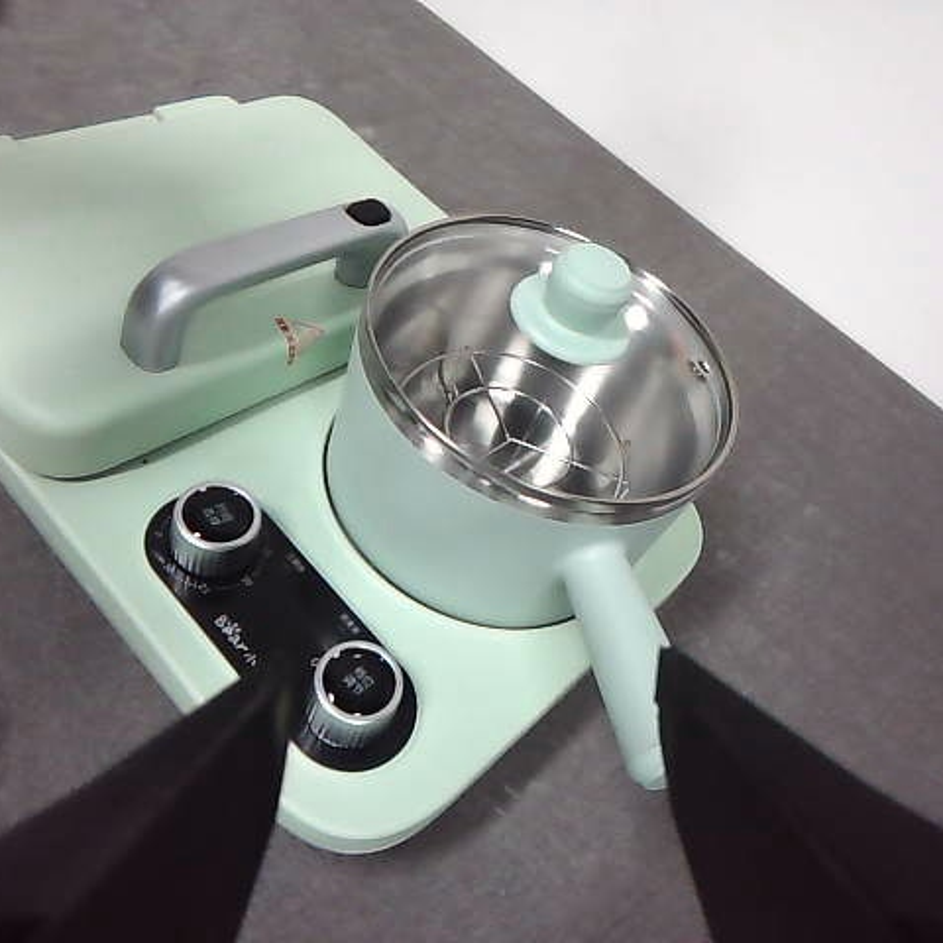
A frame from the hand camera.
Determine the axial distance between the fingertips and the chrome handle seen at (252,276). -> 0.26 metres.
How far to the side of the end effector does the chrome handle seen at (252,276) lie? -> 0.09 metres left.
